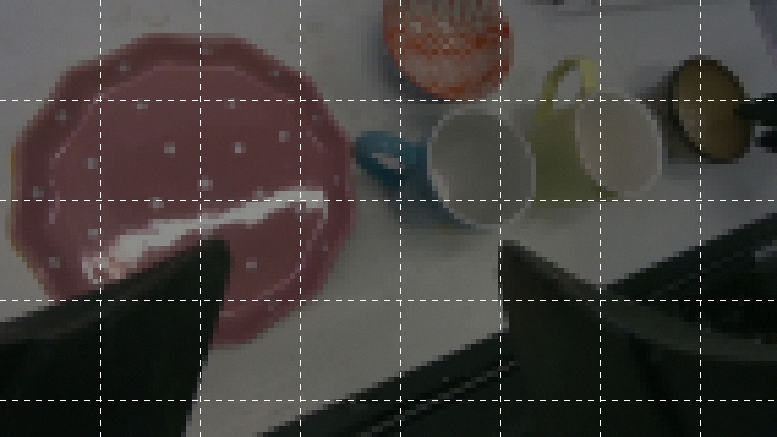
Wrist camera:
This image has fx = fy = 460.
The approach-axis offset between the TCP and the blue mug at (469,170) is 16.2 cm.
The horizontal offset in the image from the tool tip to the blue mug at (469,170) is 7.7 cm right.
